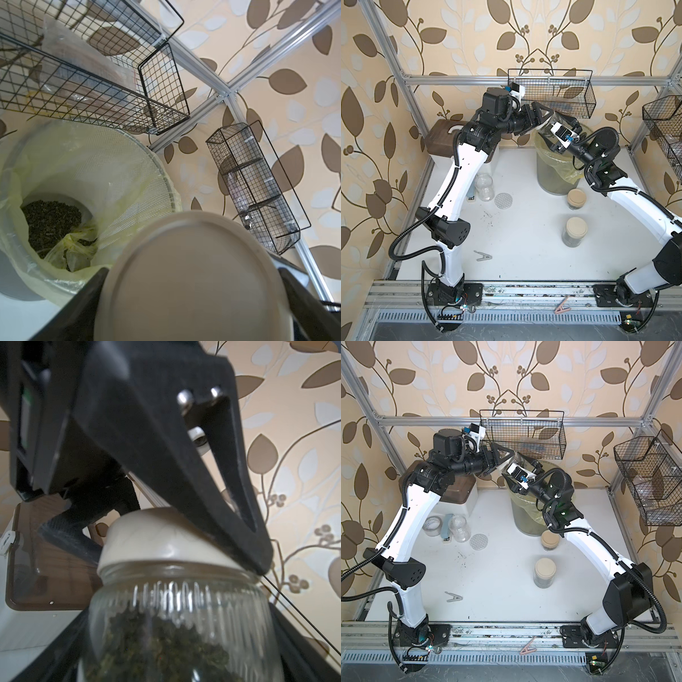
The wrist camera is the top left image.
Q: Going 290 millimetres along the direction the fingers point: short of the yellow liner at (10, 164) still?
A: no
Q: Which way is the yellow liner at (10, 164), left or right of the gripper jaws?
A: left
